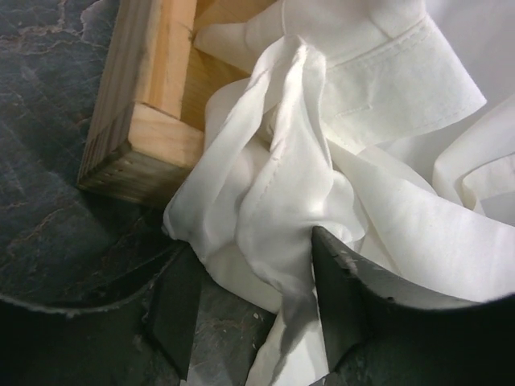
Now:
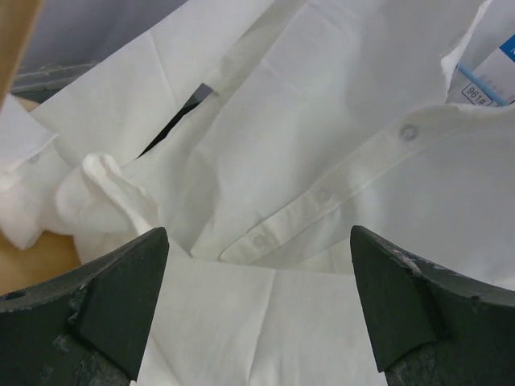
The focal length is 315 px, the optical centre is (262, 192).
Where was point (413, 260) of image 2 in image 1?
on the gripper
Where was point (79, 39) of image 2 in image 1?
out of view
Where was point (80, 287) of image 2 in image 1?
on the gripper
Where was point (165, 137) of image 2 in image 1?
out of view
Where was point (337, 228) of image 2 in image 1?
out of view
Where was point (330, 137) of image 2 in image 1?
out of view
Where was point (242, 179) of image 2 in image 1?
out of view
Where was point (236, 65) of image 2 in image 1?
out of view
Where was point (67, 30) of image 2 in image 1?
out of view
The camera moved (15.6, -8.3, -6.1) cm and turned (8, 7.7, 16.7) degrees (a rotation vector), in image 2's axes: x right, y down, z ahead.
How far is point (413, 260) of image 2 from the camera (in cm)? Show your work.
In image 1: it moves with the camera, so can't triangulate
Depth by eye ≈ 10.0 cm
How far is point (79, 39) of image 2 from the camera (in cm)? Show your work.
In image 1: out of view, so can't triangulate
Depth by eye ≈ 39.6 cm
